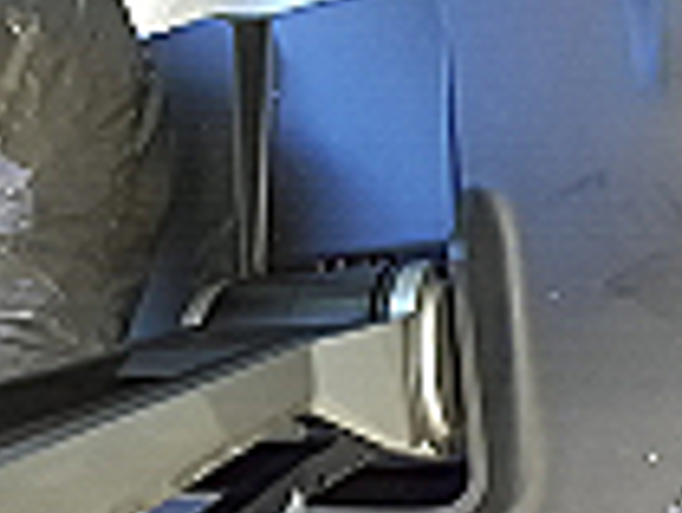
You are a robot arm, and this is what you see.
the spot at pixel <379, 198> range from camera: 46 cm
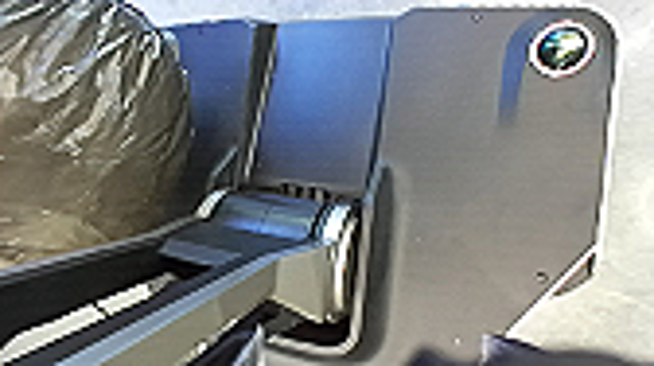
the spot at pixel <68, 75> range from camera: 28 cm
